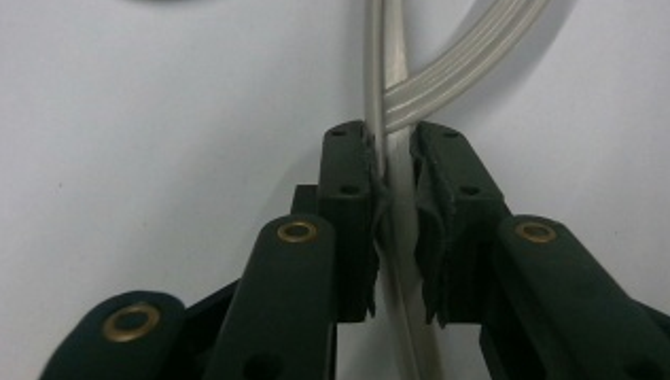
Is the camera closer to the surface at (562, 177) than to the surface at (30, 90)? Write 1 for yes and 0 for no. 1
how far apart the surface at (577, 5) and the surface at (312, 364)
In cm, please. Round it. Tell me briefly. Estimated: 11 centimetres.
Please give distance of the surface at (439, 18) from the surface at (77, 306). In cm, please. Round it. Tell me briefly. ~11 centimetres
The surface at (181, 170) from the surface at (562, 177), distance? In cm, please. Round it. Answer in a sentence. It's about 9 centimetres.
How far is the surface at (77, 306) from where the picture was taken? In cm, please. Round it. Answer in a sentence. The surface at (77, 306) sits about 12 centimetres away.
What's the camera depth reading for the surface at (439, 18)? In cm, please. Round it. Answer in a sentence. I'd estimate 11 centimetres.
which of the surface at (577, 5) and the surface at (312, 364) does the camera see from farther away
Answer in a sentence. It would be the surface at (577, 5).
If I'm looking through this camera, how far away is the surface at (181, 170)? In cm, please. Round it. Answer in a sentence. The surface at (181, 170) sits about 12 centimetres away.
